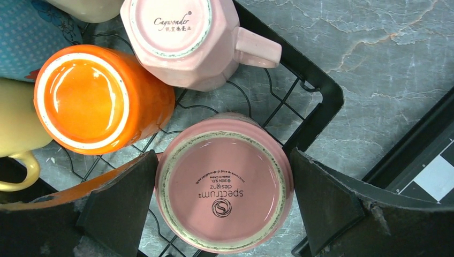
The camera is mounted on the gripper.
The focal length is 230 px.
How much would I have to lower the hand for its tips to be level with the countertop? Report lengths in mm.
128 millimetres

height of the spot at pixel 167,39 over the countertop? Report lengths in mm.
136 millimetres

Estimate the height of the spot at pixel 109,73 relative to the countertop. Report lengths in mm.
113 millimetres

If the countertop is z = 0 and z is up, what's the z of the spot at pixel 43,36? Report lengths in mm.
73 millimetres

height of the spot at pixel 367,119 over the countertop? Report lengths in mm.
0 millimetres

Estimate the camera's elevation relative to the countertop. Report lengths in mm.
274 millimetres

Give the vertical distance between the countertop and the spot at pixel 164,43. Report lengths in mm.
136 millimetres

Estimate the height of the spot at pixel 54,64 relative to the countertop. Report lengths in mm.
113 millimetres

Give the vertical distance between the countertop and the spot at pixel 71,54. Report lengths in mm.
113 millimetres

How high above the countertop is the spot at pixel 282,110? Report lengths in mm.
0 millimetres

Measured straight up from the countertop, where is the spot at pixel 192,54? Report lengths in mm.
137 millimetres

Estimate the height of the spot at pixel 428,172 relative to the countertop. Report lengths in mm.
37 millimetres

